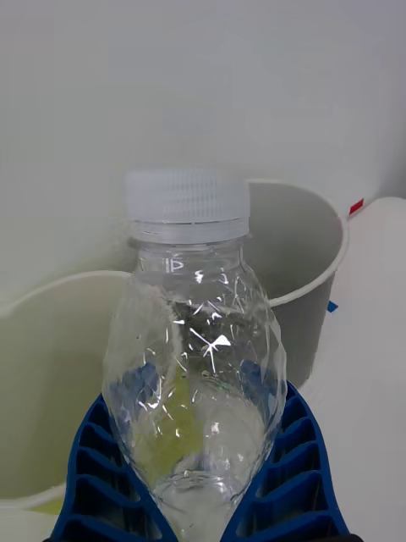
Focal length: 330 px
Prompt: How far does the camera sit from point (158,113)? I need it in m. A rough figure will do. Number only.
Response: 0.34

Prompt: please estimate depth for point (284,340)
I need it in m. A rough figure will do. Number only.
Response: 0.33

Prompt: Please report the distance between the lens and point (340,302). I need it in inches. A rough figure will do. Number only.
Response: 21

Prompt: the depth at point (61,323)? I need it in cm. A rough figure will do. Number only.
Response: 36

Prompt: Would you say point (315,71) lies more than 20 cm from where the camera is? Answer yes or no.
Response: Yes

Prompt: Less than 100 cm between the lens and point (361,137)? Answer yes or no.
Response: Yes

